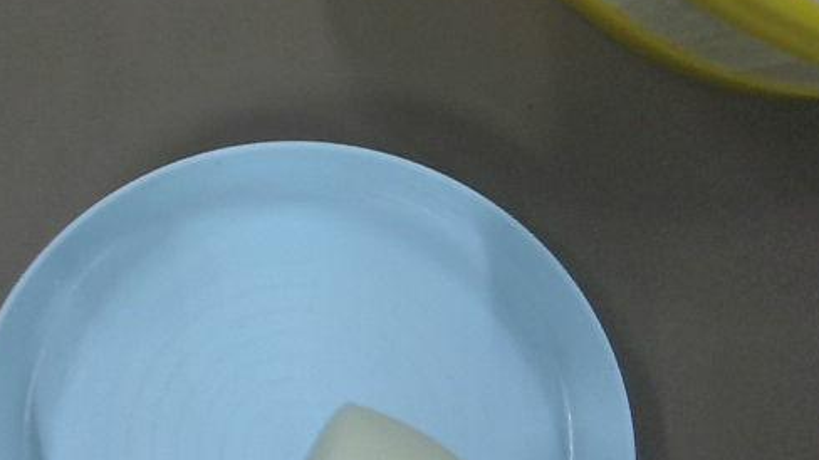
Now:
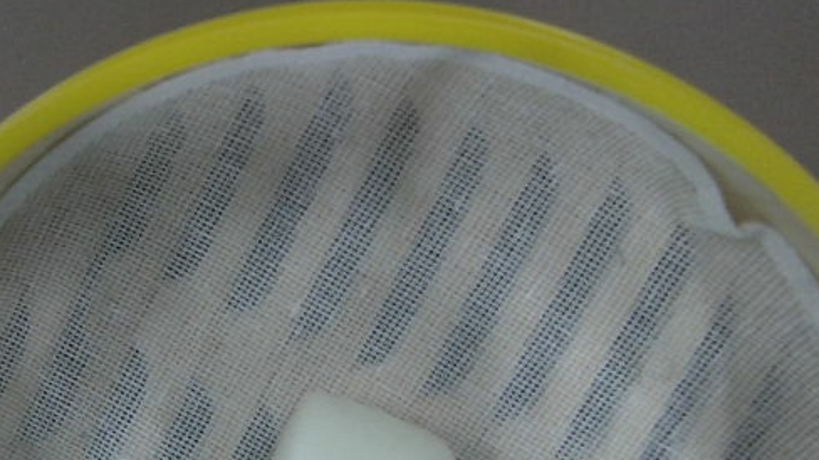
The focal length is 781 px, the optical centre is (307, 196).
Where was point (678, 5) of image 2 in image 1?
out of view
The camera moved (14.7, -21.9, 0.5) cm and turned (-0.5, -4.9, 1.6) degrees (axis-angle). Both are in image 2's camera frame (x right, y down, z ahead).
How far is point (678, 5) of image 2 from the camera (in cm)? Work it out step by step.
In image 1: out of view, so can't triangulate
Depth by eye ≈ 17.7 cm
